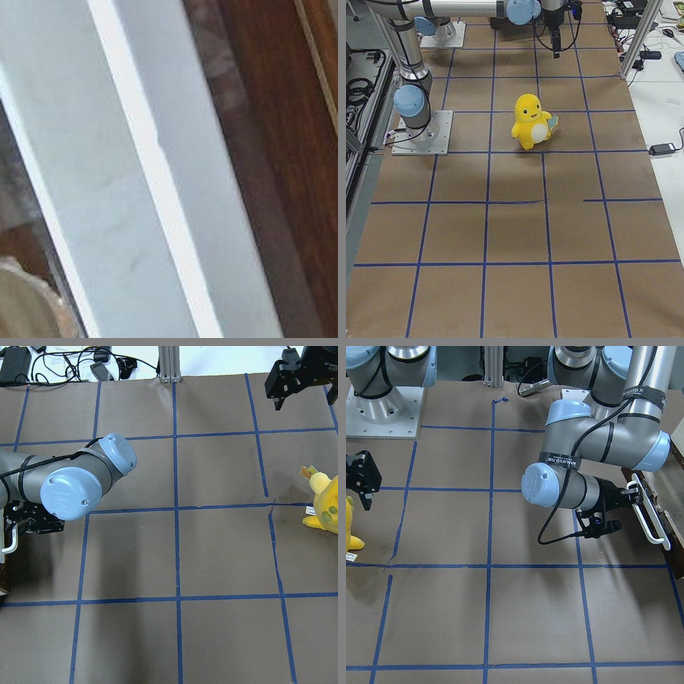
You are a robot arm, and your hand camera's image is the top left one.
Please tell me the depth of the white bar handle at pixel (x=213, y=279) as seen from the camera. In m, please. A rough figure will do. Looks like 0.12 m.
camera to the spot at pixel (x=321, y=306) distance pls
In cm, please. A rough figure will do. Estimated at 30 cm.
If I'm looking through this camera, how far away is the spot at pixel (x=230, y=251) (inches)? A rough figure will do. 5 in from the camera.
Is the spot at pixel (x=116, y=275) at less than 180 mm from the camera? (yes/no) Yes
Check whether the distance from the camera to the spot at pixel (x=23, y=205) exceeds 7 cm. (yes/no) Yes
